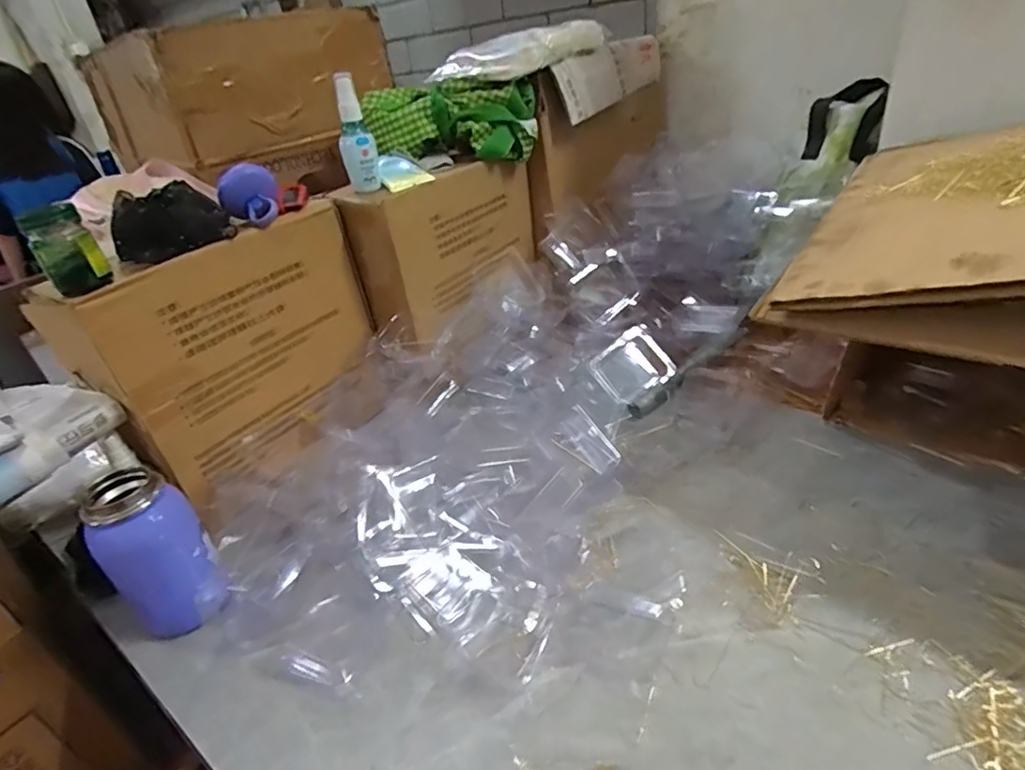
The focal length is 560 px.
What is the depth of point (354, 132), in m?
0.60
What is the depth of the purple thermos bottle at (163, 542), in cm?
47.5
